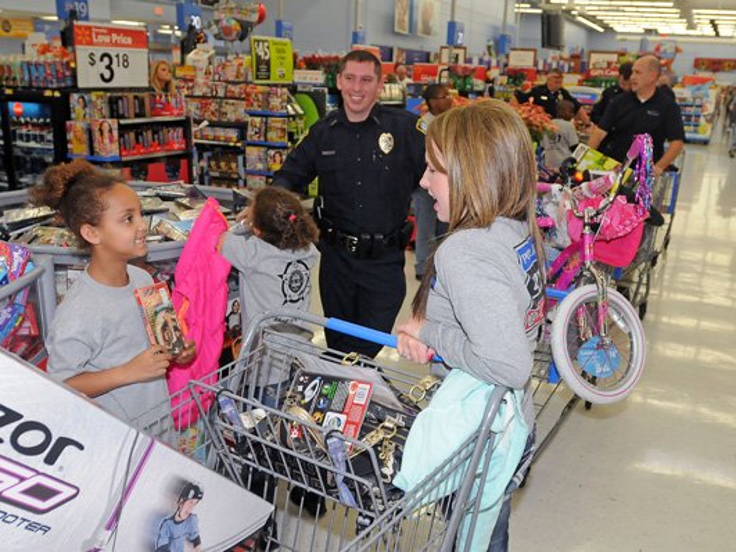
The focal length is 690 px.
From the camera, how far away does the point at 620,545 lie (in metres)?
2.78

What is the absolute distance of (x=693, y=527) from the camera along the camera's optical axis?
115 inches

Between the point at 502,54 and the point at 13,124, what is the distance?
67.3ft

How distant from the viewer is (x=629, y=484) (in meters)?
3.23

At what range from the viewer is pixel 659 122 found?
5749 millimetres

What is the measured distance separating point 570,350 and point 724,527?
3.18 feet

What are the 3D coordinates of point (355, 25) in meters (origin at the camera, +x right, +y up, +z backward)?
(-0.31, 6.26, -17.22)

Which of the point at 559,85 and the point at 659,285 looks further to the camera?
the point at 559,85

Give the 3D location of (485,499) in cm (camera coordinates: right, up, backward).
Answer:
(28, -53, -163)

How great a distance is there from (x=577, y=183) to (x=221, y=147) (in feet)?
20.8

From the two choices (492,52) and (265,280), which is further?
(492,52)

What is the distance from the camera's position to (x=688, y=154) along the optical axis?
60.3 ft

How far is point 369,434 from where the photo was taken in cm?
150

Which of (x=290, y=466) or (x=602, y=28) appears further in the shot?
(x=602, y=28)

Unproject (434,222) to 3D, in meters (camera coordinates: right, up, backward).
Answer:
(0.58, 0.47, -6.03)

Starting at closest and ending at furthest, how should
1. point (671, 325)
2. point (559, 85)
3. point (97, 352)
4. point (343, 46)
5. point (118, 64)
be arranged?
point (97, 352) → point (671, 325) → point (118, 64) → point (559, 85) → point (343, 46)

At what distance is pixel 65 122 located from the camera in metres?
6.16

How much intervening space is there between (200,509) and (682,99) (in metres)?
24.2

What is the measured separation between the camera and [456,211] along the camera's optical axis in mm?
1501

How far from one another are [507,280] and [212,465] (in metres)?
0.87

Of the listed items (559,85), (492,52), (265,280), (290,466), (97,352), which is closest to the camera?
(290,466)

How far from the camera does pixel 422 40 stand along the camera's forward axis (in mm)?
22002

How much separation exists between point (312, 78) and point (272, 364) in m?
8.59
